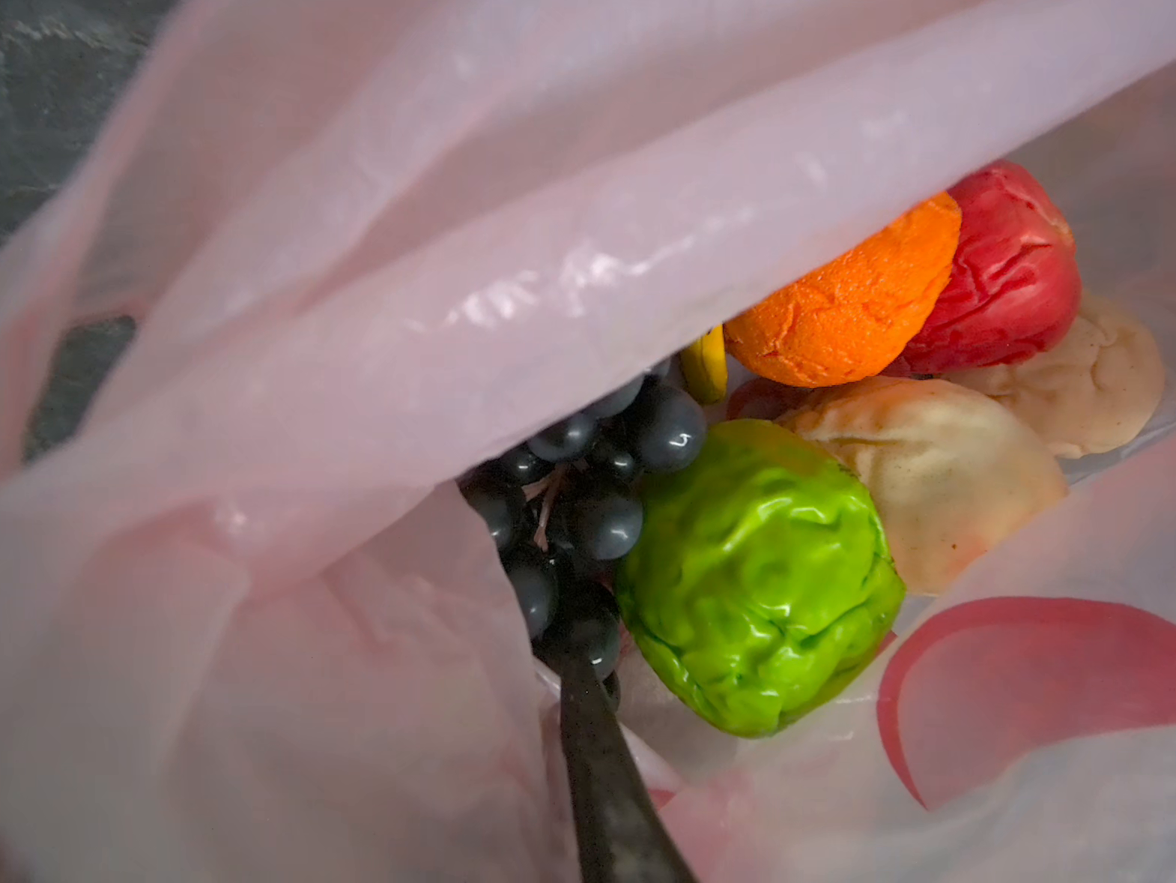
[INFO] the green lumpy ball near 757,581 span across: 0.062m
